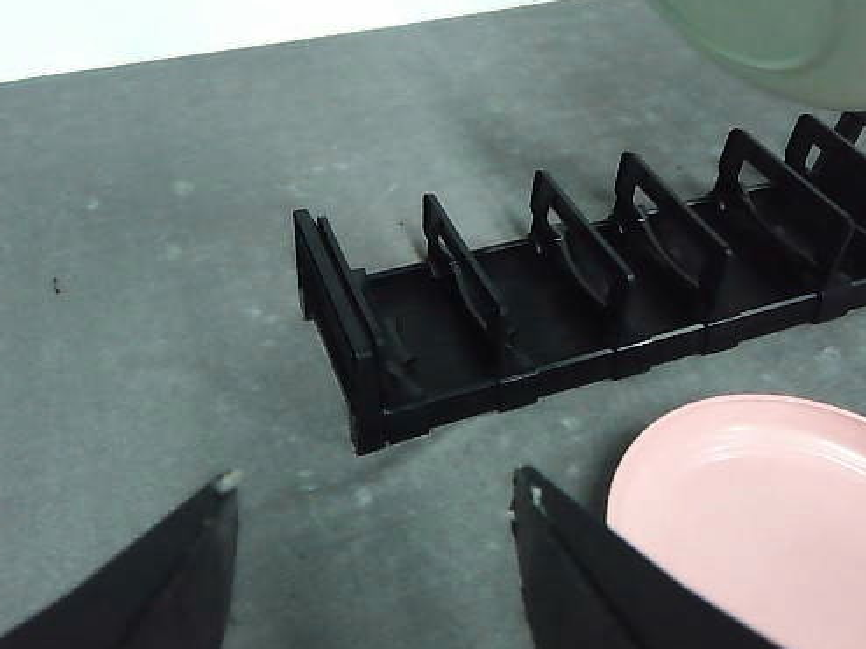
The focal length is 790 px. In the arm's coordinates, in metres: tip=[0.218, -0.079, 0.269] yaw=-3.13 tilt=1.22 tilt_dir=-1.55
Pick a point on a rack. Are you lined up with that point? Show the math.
Rack: at (595, 276)
Spot straight below the gripper: below the picture
Offset right in the picture ≈ 0.122 m
Offset up in the picture ≈ 0.289 m
Picture right, in the arm's axes = (cos(yaw), sin(yaw)) = (cos(-3.13), sin(-3.13)) = (-1.000, -0.012)
Picture up, in the arm's axes = (-sin(yaw), cos(yaw)) = (0.012, -1.000)
Move = offset right × picture right + offset up × picture up = 0.122 × (-1.000, -0.012) + 0.289 × (0.012, -1.000) = (-0.119, -0.290) m
New position = tip + move = (0.218, -0.079) + (-0.119, -0.290) = (0.099, -0.369) m
Distance to move = √((-0.119)² + (-0.290)²) = 0.313 m
Lined up (within 0.02 m)? 0.313 ≥ 0.02, so no
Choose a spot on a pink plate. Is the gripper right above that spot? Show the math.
Pink plate: at (786, 532)
Spot straight below the gripper: below the picture
Offset right in the picture ≈ 0.192 m
Offset up in the picture ≈ 0.147 m
Picture right, in the arm's axes = (cos(yaw), sin(yaw)) = (cos(-3.13), sin(-3.13)) = (-1.000, -0.012)
Picture up, in the arm's axes = (-sin(yaw), cos(yaw)) = (0.012, -1.000)
Move = offset right × picture right + offset up × picture up = 0.192 × (-1.000, -0.012) + 0.147 × (0.012, -1.000) = (-0.190, -0.149) m
New position = tip + move = (0.218, -0.079) + (-0.190, -0.149) = (0.028, -0.228) m
Distance to move = √((-0.190)² + (-0.149)²) = 0.241 m
Lined up (within 0.02 m)? 0.241 ≥ 0.02, so no
